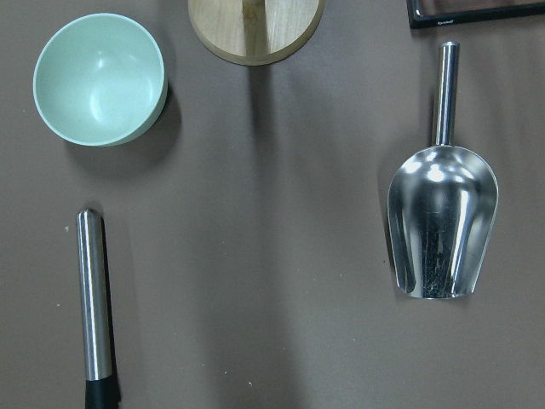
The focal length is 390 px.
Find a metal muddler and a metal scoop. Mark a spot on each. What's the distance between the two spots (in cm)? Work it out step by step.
Metal muddler: at (100, 379), depth ≈ 38.9 cm
Metal scoop: at (444, 189), depth ≈ 35.8 cm
Gap in the image plane ≈ 37.6 cm
Depth gap = 38.9 - 35.8 = 3.1 cm
Distance = √(gap in the image plane² + depth gap²) = √(37.6² + 3.1²) = 37.7 cm
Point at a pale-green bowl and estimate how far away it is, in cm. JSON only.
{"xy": [100, 78], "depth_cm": 43.0}
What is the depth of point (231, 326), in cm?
40.1
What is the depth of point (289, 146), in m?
0.413
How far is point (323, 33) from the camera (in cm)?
42.2
